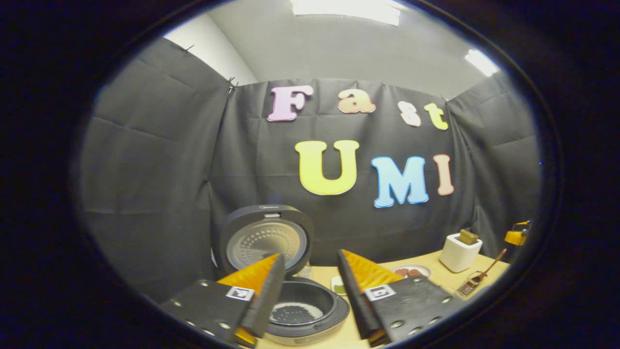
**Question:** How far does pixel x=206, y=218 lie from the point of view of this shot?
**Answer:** 67.9 cm

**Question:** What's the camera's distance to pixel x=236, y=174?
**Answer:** 81.7 cm

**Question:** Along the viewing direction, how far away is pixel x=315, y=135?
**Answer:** 89.0 cm

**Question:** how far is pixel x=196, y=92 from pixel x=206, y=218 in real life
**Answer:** 91.4 cm

